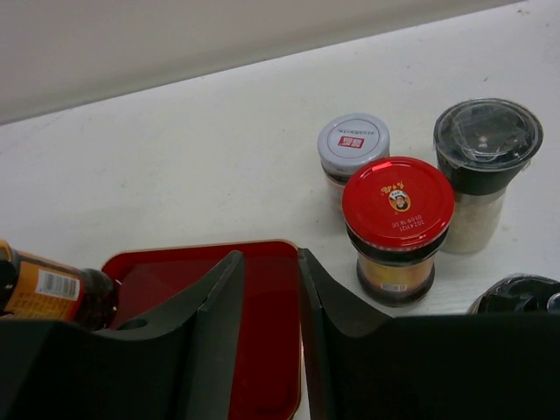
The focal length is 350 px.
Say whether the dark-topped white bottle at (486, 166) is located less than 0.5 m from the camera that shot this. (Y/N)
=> Y
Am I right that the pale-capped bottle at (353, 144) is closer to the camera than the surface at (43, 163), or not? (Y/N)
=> Y
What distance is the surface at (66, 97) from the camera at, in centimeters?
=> 64.4 cm.
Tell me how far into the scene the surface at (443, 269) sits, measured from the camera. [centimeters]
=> It's 31.0 cm away.
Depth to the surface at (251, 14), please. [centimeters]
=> The depth is 50.8 cm.
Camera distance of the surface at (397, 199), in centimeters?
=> The surface at (397, 199) sits about 20.8 cm away.
